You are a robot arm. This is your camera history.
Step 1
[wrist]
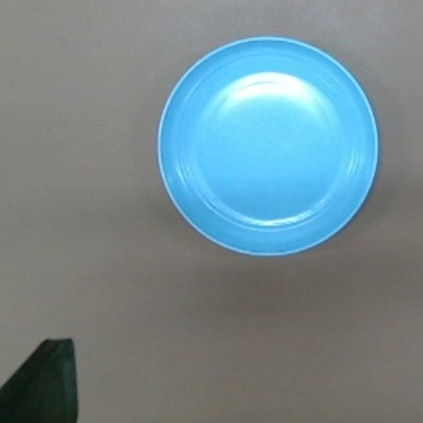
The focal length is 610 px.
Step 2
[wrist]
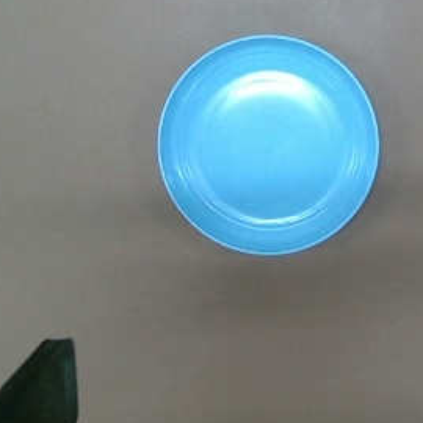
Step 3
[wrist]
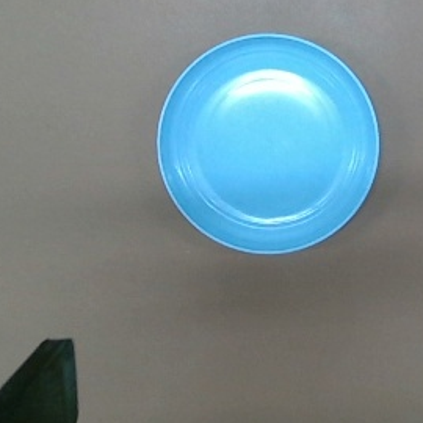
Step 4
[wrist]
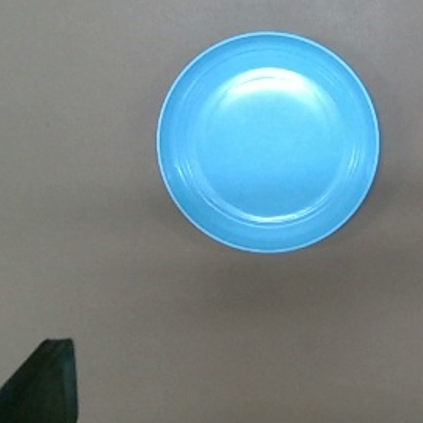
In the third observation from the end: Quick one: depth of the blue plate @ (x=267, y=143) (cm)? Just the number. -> 56.1
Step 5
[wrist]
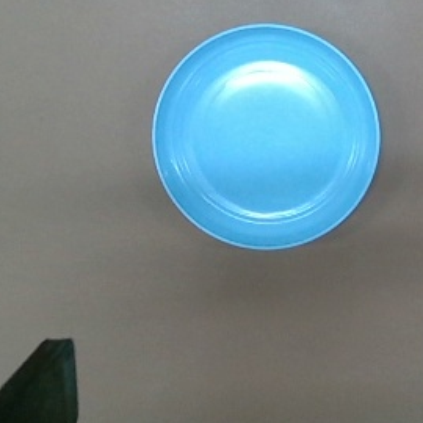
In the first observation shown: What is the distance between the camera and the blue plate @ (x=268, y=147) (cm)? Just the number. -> 56.4
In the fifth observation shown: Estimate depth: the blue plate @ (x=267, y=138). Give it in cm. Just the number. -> 54.7
